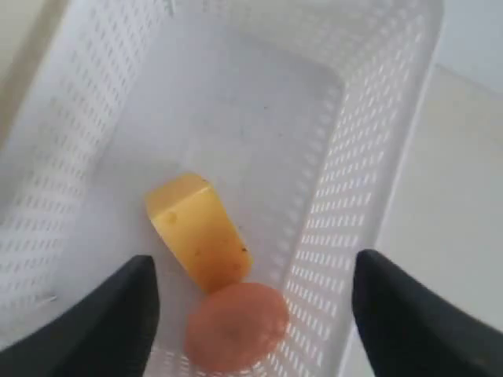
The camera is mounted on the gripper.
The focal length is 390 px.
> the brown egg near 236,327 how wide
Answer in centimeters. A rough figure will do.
The brown egg near 236,327: about 4 centimeters.
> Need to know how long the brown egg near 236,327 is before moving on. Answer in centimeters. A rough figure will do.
I make the brown egg near 236,327 about 5 centimeters.
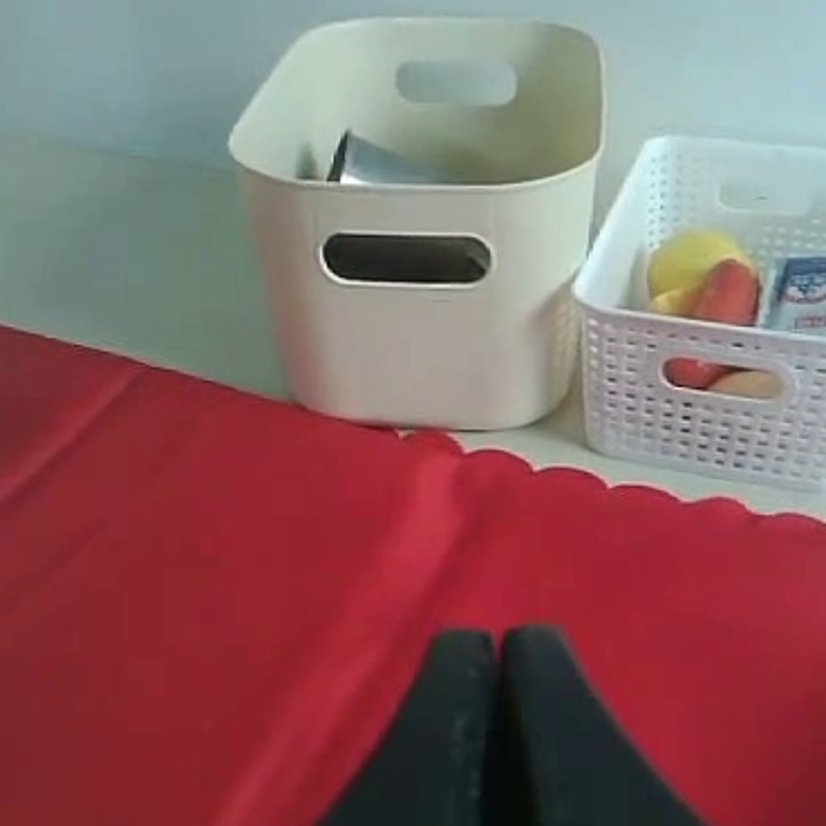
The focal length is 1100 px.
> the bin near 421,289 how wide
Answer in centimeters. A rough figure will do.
The bin near 421,289: about 16 centimeters.
